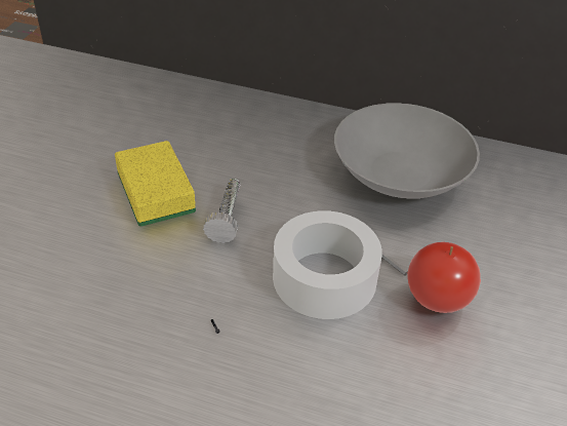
Question: Depth reading at the bolt at (223, 220)?
Answer: Approximately 77.6cm

Question: Which of the two, the spot at pixel (515, 268) or the spot at pixel (128, 6), is further from the camera?
Answer: The spot at pixel (128, 6)

Question: Tell me the distance between the camera and the bowl at (406, 150).
Answer: Approximately 93.4cm

